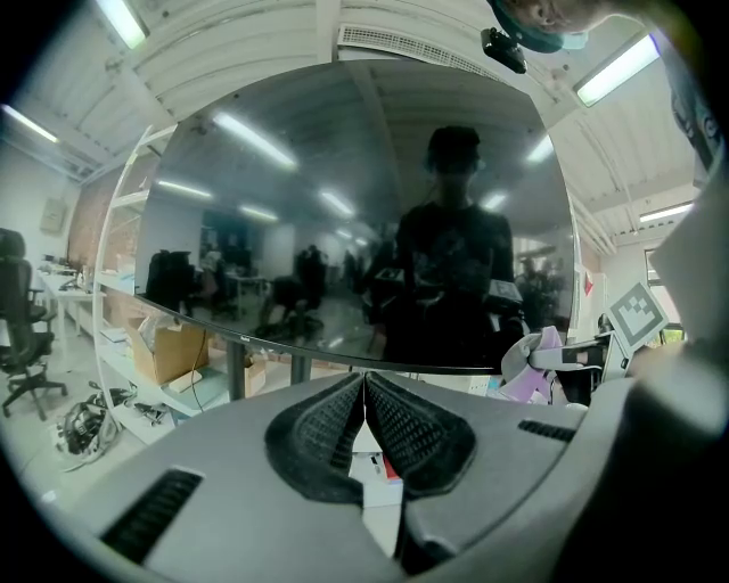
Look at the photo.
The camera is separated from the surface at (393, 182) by 23.6 cm.
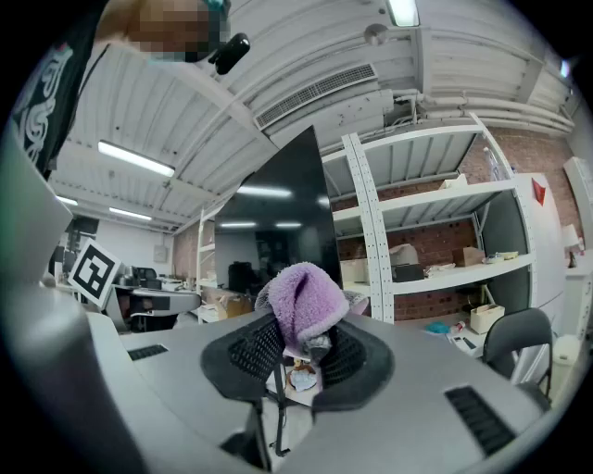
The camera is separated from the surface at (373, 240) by 68.8 cm.
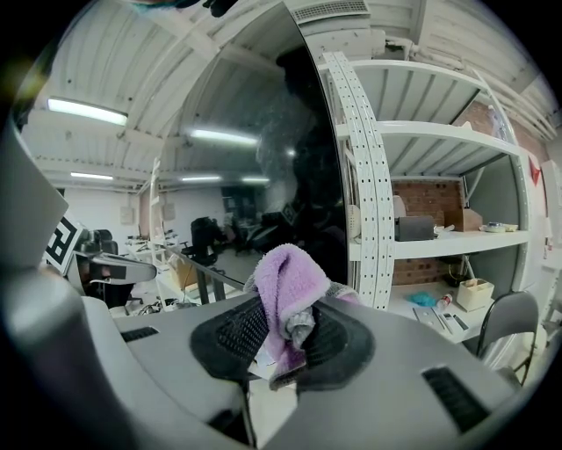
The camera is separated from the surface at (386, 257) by 36.6 cm.
